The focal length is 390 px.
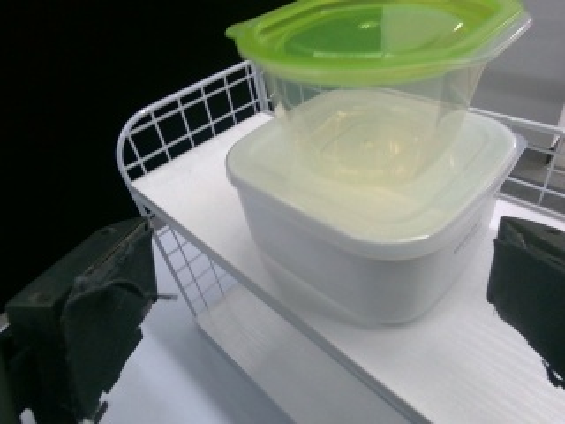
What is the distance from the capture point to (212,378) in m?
0.39

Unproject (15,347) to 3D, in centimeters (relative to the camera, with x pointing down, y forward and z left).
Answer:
(2.2, 6.2, 4.3)

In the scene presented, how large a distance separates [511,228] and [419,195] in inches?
2.98

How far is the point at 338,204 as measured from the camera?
163 millimetres

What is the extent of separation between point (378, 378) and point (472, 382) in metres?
0.04

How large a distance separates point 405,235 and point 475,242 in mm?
69

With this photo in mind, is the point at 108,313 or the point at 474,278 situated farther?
the point at 474,278

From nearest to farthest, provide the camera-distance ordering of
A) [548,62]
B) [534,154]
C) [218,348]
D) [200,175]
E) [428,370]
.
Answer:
[428,370] → [200,175] → [218,348] → [548,62] → [534,154]

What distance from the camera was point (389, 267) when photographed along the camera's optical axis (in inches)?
5.93

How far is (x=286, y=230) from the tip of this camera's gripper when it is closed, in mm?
77

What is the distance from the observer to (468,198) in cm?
15.5

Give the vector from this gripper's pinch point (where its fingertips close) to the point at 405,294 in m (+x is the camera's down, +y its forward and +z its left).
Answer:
(0.029, 0.050, -0.042)

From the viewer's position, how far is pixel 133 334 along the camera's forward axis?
0.275 ft

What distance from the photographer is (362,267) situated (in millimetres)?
158

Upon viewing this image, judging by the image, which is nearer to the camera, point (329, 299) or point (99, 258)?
point (99, 258)

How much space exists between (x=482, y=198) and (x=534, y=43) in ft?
5.13

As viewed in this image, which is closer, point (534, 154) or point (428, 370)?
point (428, 370)

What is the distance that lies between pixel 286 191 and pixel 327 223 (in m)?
0.03

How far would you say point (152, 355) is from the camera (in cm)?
42.5

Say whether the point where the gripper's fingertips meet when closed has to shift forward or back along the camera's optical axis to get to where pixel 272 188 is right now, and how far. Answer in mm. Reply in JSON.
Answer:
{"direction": "forward", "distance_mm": 66}

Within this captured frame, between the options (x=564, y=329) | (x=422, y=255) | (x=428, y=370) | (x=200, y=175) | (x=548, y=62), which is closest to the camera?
(x=564, y=329)

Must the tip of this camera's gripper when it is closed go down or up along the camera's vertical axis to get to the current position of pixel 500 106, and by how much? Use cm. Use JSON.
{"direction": "up", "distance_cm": 44.5}

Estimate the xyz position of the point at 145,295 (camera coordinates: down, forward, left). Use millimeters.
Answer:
(19, 89, 32)

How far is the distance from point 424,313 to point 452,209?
61mm

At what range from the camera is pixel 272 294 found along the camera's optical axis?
0.21m

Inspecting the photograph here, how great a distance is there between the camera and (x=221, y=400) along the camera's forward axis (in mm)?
375

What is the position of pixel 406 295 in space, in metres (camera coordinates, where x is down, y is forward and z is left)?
(0.036, 0.164, -0.053)
